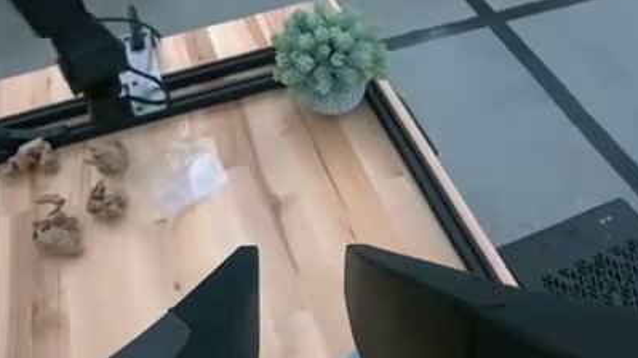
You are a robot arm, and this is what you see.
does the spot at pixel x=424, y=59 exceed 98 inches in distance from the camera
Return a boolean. false
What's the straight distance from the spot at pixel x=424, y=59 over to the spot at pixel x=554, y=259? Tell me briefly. Around 50.0 inches.
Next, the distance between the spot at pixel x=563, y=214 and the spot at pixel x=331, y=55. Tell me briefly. Straight line: 46.0 inches.
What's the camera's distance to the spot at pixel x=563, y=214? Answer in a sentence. The camera is 62.3 inches from the spot at pixel x=563, y=214.
